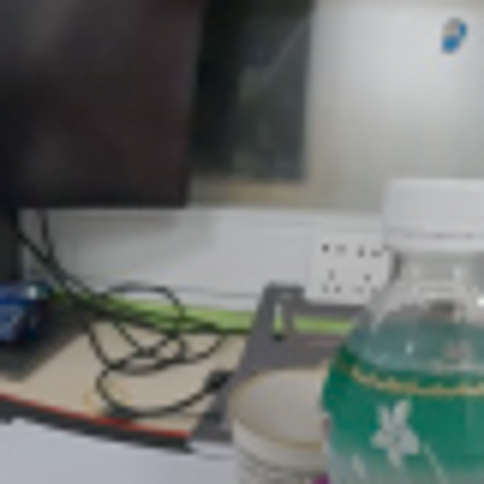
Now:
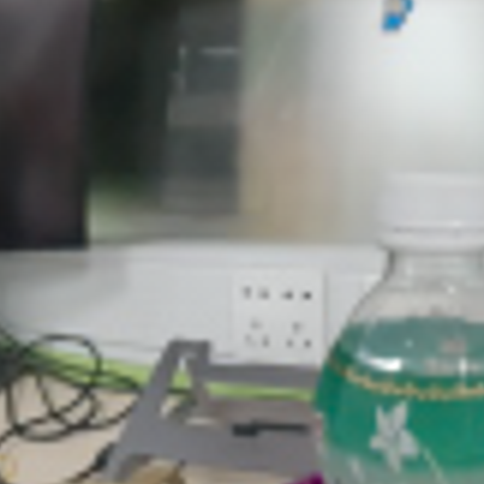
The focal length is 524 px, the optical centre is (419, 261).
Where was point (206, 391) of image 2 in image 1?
[295, 328]
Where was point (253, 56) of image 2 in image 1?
[330, 56]
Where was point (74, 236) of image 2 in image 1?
[177, 196]
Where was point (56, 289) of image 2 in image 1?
[138, 244]
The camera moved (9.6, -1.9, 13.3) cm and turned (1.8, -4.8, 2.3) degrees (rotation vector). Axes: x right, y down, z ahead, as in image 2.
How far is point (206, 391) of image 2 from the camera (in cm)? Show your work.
Same point in image 1: (295, 328)
Lens distortion: too large to triangulate
Depth by eye ~ 39.2 cm
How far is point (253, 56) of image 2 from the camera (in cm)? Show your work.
Same point in image 1: (330, 56)
Lens distortion: too large to triangulate
Depth by eye ~ 43.9 cm
